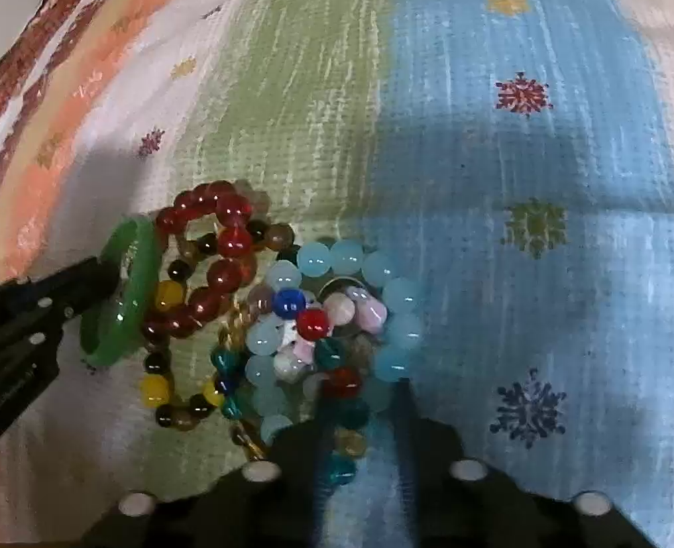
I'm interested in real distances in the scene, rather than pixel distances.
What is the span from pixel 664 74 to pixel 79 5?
2.429 ft

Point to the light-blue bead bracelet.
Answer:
(347, 319)

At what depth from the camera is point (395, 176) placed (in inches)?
5.71

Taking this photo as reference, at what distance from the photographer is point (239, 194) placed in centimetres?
16.9

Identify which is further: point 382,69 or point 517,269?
point 382,69

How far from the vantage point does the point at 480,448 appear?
0.350 feet

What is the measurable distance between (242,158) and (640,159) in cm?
16.3

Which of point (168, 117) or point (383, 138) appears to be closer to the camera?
point (383, 138)

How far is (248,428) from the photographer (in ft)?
0.423

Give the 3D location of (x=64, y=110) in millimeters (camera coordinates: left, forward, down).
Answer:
(247, 285, -149)

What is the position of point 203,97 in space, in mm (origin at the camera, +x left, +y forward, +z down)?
(75, 204, -99)

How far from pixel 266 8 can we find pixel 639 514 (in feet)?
1.017

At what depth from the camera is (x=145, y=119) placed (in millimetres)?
218

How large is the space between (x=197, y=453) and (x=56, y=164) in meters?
0.252

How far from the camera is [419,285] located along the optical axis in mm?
129

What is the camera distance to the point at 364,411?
0.120 m

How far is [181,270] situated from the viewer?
0.165 meters

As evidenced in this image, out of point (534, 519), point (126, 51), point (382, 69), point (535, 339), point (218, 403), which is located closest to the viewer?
point (534, 519)
